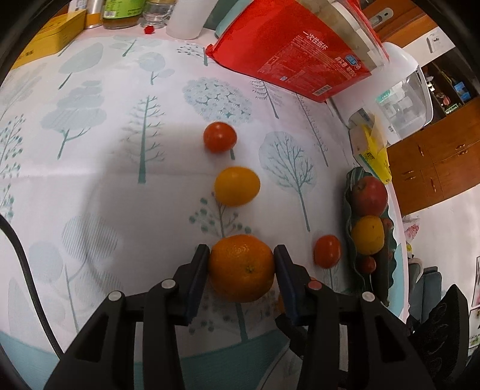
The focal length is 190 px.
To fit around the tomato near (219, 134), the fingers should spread 2.8cm.
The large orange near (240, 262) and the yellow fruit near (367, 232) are 18.8cm apart.
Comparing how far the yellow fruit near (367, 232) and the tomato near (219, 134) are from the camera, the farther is the yellow fruit.
